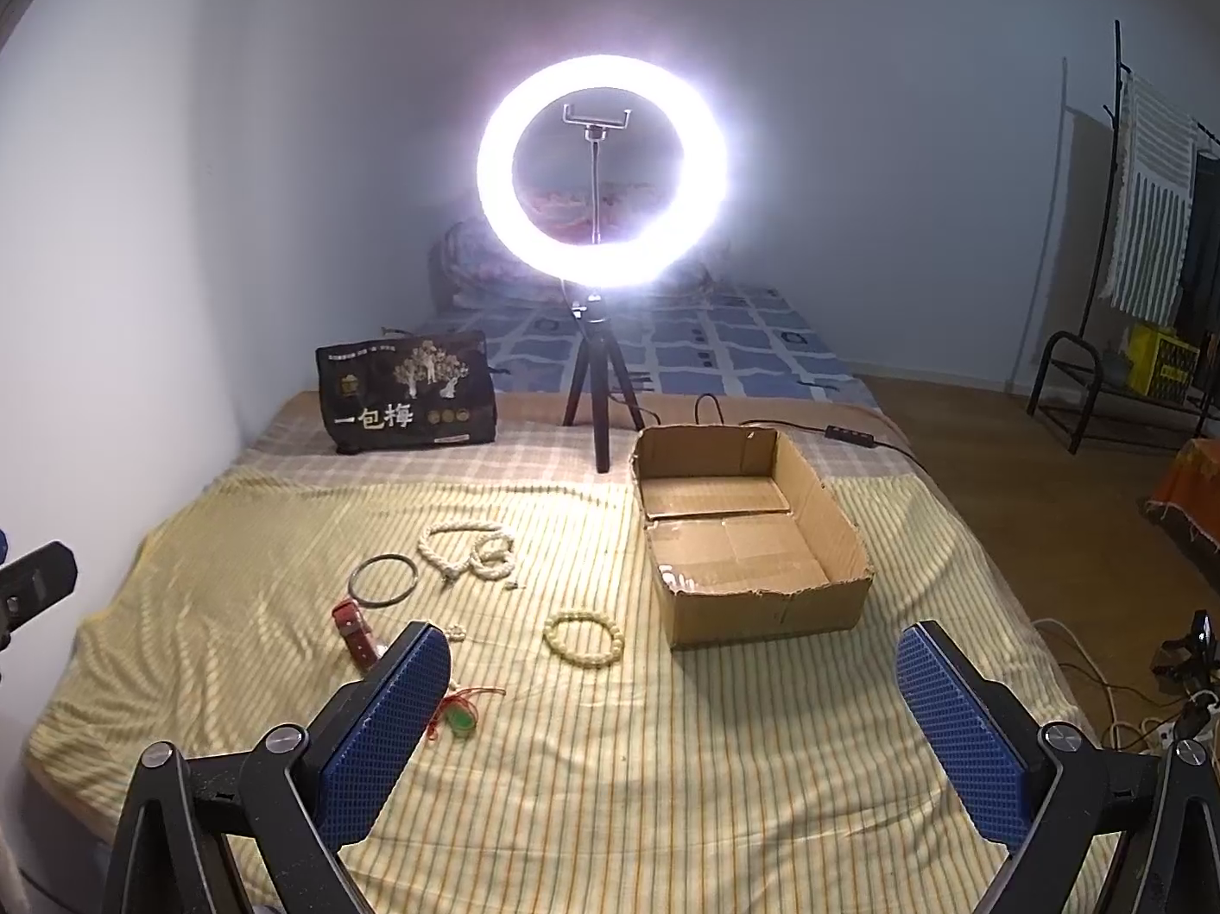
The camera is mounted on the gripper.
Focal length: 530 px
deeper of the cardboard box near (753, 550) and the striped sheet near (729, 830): cardboard box
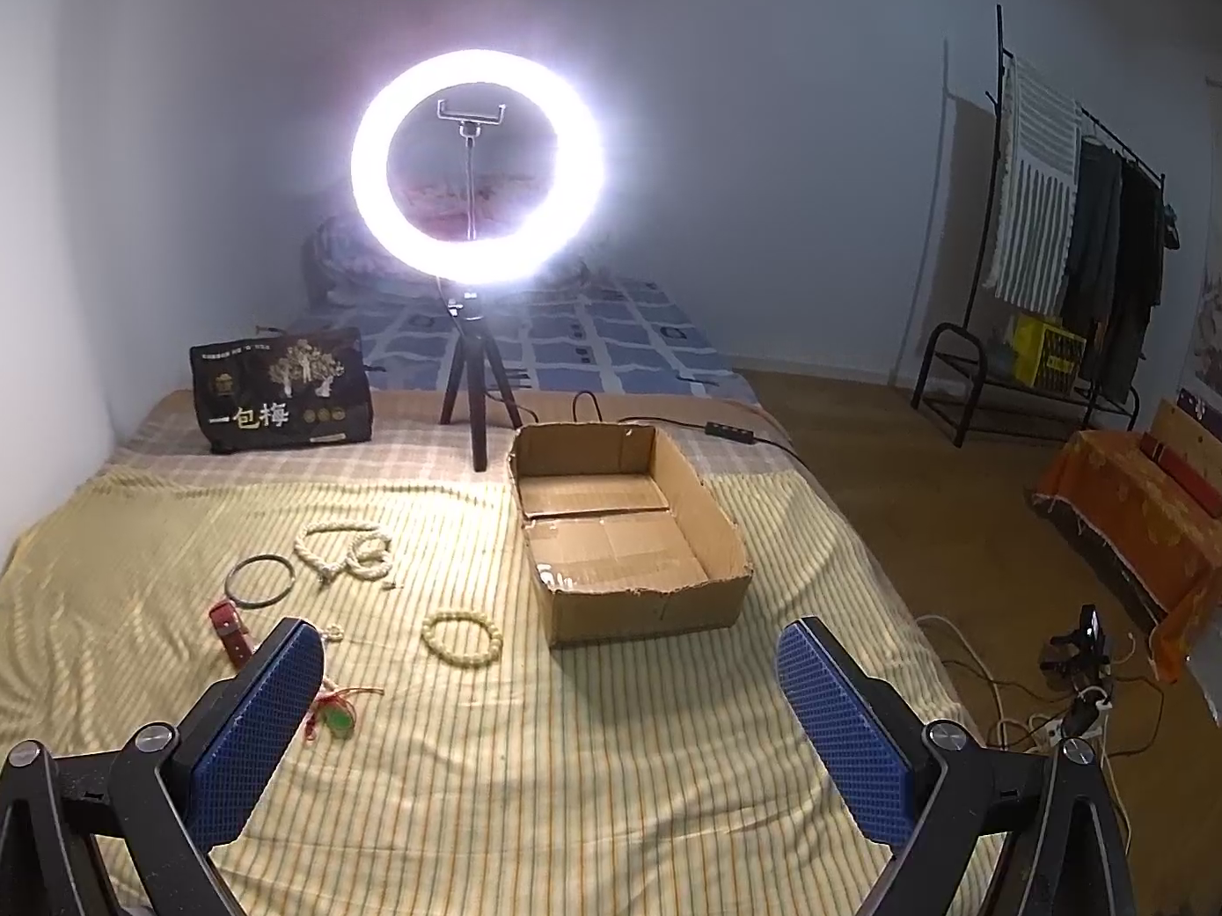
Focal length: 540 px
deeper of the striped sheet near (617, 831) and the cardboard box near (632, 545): cardboard box
